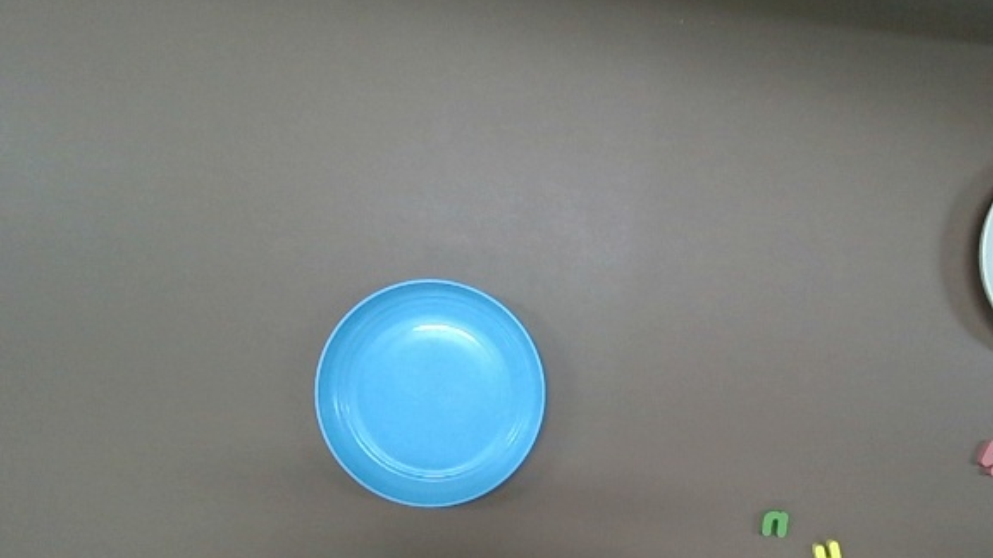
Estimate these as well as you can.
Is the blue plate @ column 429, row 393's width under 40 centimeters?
Yes

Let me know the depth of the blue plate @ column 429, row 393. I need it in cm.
59.6

